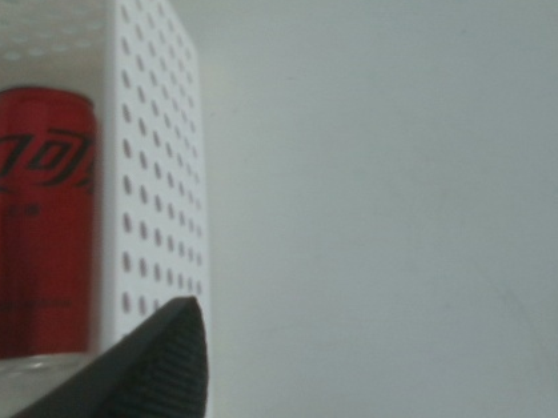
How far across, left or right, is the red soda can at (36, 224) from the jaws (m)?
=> left: 0.167m
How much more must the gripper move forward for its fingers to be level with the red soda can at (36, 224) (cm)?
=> about 16.9cm
